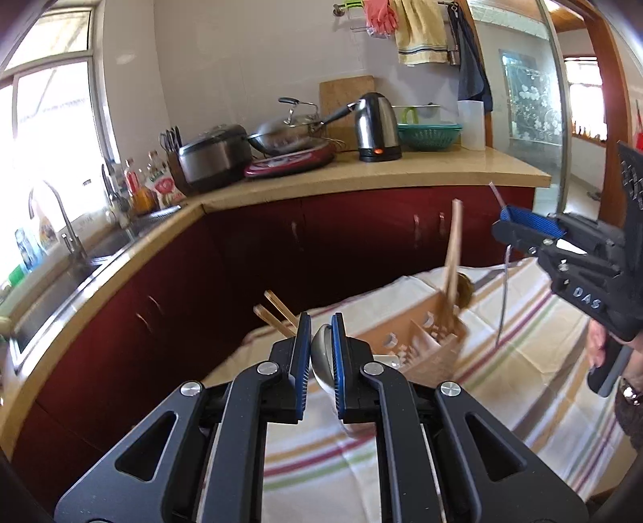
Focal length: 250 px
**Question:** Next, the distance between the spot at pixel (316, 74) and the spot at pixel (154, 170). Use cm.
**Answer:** 85.3 centimeters

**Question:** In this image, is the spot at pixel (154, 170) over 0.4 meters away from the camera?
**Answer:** Yes

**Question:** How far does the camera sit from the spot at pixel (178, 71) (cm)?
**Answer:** 95.7 centimeters

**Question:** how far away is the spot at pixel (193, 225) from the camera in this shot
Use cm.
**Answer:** 71.3 centimeters

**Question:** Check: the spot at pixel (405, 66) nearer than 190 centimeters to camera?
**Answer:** Yes

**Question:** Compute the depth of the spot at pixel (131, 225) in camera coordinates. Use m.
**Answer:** 0.831 meters

